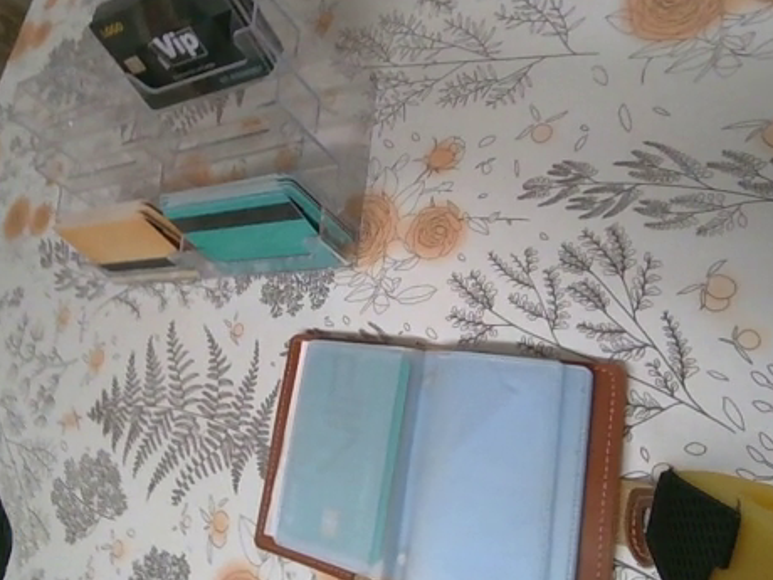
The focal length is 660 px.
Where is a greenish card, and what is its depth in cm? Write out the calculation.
Pixel: (335, 474)
Opposite edges: (324, 559), (358, 347)
Size in the image = √((358 − 324)² + (559 − 347)²) = 215 px
Physical size ≈ 9.3 cm
Depth = focal length × physical size ÷ size in the image = 660 × 9.3 ÷ 215 = 28.5 cm
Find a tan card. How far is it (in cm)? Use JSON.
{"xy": [125, 239], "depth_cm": 38.0}
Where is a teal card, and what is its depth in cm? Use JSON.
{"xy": [252, 231], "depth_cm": 33.2}
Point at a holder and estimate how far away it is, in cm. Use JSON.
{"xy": [444, 500], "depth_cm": 26.1}
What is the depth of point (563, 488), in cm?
23.6
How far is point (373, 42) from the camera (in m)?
0.369
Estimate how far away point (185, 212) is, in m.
0.340
